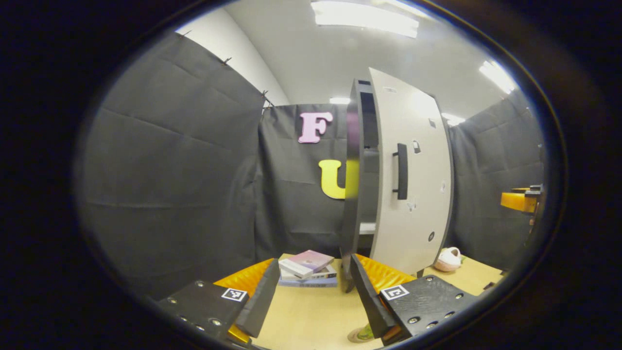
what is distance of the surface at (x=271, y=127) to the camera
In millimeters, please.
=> About 1290mm
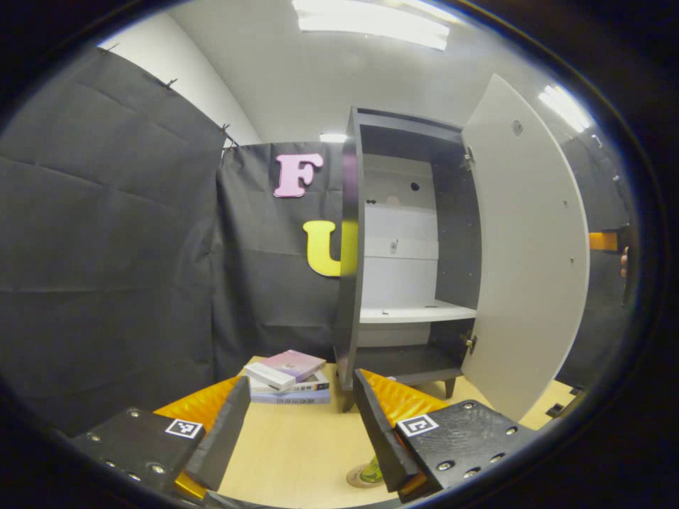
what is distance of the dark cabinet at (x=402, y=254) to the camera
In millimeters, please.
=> About 824mm
